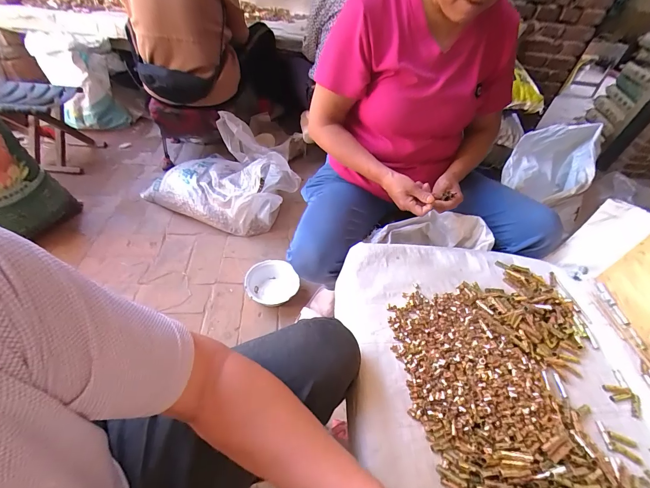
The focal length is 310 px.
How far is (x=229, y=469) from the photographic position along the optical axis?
15.36 inches

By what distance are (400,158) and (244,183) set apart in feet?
2.08

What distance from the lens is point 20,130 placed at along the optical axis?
130.0 centimetres

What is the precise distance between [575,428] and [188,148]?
172.5 centimetres

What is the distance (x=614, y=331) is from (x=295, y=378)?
2.146ft

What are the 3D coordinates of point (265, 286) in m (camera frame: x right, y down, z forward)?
(-0.206, 0.146, 1.092)

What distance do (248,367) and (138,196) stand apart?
1181mm

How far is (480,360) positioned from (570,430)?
6.21 inches

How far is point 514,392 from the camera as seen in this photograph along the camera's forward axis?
473mm

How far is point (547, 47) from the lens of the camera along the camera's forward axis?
1.91 m

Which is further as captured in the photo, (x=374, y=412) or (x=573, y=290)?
(x=573, y=290)

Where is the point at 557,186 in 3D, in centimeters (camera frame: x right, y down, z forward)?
(90.4, -22.5, 122.5)

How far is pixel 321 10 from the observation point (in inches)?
61.96

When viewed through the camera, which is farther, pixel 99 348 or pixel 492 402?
pixel 492 402

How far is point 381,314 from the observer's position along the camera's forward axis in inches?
22.98

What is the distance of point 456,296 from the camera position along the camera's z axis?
0.64 metres

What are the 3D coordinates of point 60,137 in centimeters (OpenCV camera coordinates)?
(-114.5, -46.2, 136.3)

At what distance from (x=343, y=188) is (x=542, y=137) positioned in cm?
88.2

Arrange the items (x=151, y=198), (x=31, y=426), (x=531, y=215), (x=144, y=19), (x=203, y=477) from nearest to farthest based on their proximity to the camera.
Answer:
1. (x=31, y=426)
2. (x=203, y=477)
3. (x=531, y=215)
4. (x=144, y=19)
5. (x=151, y=198)

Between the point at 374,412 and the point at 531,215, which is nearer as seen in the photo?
the point at 374,412

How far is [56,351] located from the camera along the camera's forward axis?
210 millimetres

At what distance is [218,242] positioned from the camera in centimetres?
117.9

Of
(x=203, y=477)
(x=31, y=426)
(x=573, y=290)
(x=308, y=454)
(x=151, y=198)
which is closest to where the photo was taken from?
(x=31, y=426)
